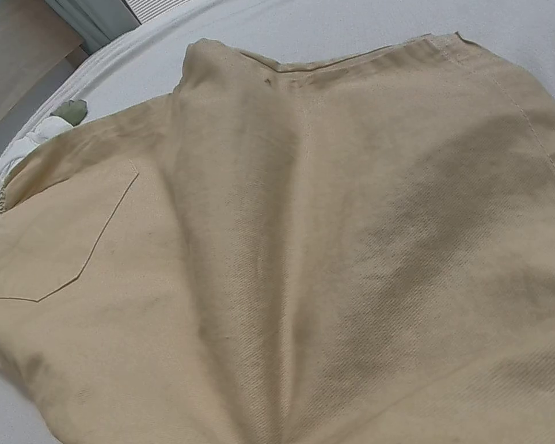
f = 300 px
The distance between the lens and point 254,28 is 14 inches.
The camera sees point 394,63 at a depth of 7 inches.
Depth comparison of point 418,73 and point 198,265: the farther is point 418,73.
